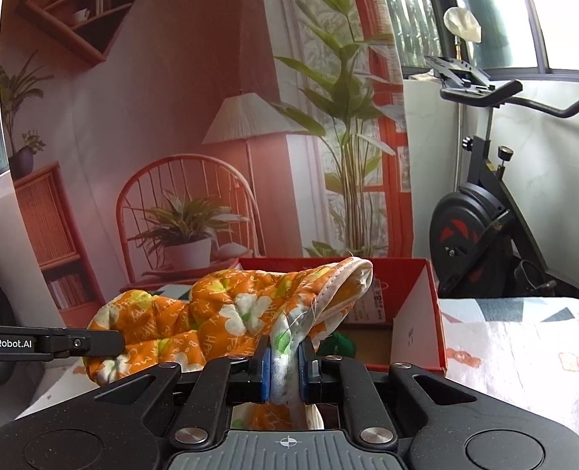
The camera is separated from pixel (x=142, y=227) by 833 mm.
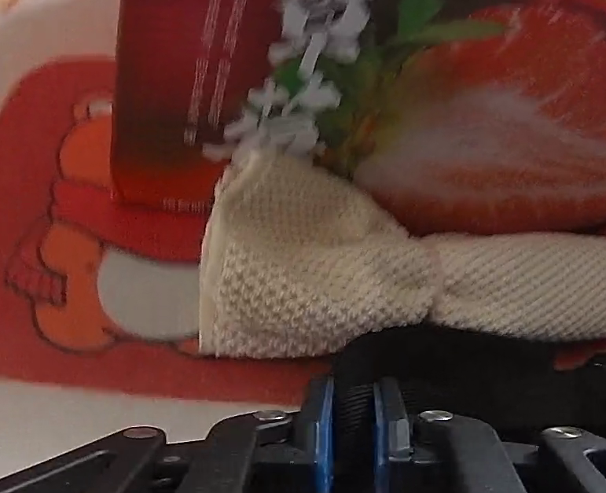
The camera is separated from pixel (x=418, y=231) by 240 mm.
